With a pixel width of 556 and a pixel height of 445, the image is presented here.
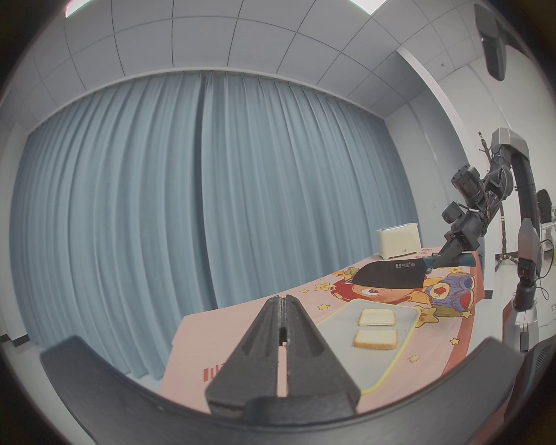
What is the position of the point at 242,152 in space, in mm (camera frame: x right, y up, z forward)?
(-276, 566, 1154)

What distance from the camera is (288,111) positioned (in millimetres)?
1396

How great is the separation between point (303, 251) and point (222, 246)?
0.624 meters

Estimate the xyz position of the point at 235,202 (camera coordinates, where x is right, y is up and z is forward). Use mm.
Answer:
(-293, 134, 1054)

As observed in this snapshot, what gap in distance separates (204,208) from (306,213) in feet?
2.589

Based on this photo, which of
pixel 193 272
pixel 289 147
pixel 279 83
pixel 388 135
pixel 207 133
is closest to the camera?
pixel 193 272

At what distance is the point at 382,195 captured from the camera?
1.731 meters

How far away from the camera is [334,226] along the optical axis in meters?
1.357

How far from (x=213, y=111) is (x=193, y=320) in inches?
59.70

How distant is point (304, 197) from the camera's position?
1.252 metres

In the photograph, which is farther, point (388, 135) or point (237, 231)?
point (388, 135)

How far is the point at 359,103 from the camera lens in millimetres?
1927

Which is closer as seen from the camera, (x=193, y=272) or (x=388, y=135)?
(x=193, y=272)

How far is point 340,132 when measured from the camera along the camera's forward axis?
5.335 ft

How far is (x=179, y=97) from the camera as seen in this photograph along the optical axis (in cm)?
100.4

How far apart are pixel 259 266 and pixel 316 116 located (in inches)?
67.71

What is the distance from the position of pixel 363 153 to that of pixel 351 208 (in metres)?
0.909

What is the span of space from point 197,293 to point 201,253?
0.263m

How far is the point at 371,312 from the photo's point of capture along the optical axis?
0.282 m

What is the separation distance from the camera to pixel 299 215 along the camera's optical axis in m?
1.230

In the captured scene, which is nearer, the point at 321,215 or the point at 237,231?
the point at 237,231

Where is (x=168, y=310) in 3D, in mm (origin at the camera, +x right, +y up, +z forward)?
(-724, -598, 782)

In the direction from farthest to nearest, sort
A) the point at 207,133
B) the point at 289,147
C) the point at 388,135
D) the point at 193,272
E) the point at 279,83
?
the point at 388,135 → the point at 279,83 → the point at 289,147 → the point at 207,133 → the point at 193,272
